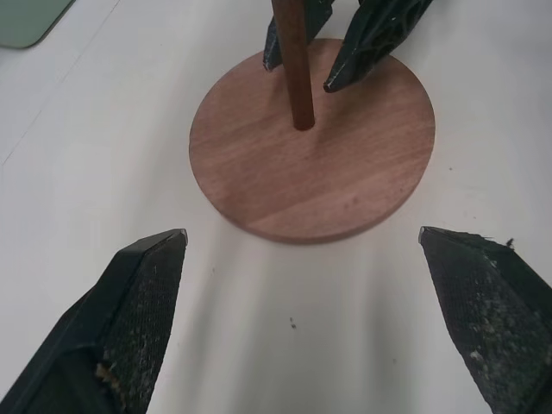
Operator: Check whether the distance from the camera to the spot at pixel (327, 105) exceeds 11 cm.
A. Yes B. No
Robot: A
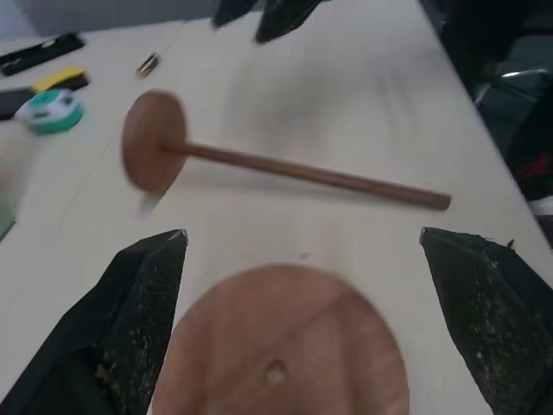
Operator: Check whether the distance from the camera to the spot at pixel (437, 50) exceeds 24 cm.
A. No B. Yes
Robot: B
